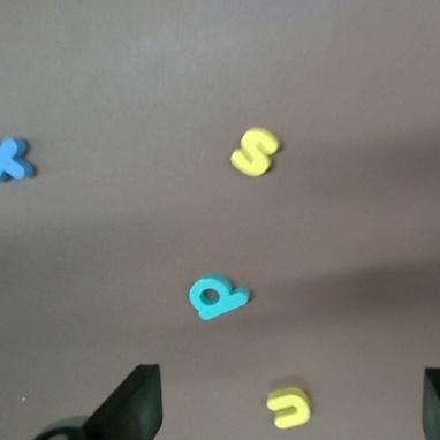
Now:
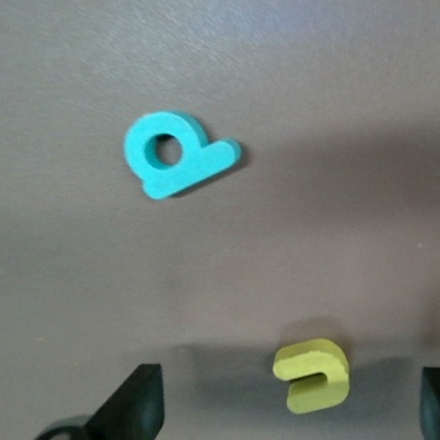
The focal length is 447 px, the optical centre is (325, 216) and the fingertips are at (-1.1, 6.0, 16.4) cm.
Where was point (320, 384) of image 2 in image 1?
[293, 412]
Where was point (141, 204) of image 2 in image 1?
[195, 319]
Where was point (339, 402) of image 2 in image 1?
[305, 421]
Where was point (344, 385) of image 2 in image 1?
[307, 412]
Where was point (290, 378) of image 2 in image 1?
[276, 409]
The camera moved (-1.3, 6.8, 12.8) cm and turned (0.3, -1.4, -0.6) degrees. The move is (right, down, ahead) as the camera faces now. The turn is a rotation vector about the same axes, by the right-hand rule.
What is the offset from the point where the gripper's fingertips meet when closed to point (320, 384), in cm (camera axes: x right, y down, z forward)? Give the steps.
Same point in image 1: (293, 412)
Lens distortion: small, but the point shifts too little to triangulate reliably
Depth by eye ≈ 15.4 cm
Right of the camera = (x - centre x) · depth / focal length = (320 - 325) · 15.4 / 447 = -0.2 cm
Down from the camera = (y - centre y) · depth / focal length = (384 - 216) · 15.4 / 447 = 5.8 cm
From the fingertips = (right, down, depth) - fingertips = (-0.2, 5.8, 15.4) - (-1.1, 6.0, 16.4) = (0.9, -0.2, -1.0) cm
Between the fingers? yes
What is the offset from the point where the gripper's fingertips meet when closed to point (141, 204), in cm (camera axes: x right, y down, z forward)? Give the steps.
Same point in image 1: (195, 319)
Lens distortion: small
With the camera's turn undone = (195, 319) rotated by (-0.3, 1.4, 0.6) degrees = (206, 319)
Disparity in y = 319 - 204 = 115 px
Pixels from centre = 319 - 216 = 103 px
Depth = (focal length · move down - pixels from centre · move ahead) / disparity = (447 · 6.8 - 103 · 12.8) / 115 = (3039.6 - 1318.4) / 115 = 1721.2 / 115 = 15.0 cm
Right of the camera = (x - centre x) · depth / focal length = (141 - 325) · 15.0 / 447 = -6.2 cm
Down from the camera = (y - centre y) · depth / focal length = (204 - 216) · 15.0 / 447 = -0.4 cm
From the fingertips = (right, down, depth) - fingertips = (-6.2, -0.4, 15.0) - (-1.1, 6.0, 16.4) = (-5.1, -6.4, -1.4) cm
Between the fingers? no
